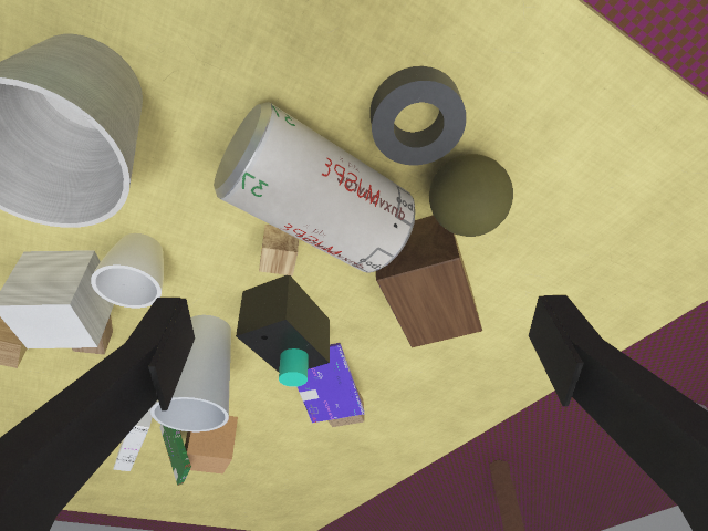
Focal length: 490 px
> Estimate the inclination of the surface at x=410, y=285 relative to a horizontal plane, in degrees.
0
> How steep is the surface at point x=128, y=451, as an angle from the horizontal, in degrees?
0
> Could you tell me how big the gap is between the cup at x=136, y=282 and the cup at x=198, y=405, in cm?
6.6
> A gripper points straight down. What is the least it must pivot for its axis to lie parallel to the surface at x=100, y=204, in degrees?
10
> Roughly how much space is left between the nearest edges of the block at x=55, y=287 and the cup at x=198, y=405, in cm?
6.0
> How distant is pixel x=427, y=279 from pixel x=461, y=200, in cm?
7.4
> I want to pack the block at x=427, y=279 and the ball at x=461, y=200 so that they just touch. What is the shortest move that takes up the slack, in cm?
0.9
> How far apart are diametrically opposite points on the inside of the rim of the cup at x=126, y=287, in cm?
4.4
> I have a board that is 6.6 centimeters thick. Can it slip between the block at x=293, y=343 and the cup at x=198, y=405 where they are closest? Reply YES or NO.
NO
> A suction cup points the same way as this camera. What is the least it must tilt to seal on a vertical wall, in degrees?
43
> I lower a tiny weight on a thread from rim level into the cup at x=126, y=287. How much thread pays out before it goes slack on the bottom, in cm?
4.0
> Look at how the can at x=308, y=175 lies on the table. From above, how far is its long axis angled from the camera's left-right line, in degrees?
38
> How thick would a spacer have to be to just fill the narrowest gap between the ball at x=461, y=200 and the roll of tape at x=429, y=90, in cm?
0.7
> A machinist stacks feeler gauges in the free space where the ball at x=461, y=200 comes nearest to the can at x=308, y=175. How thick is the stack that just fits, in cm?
1.1
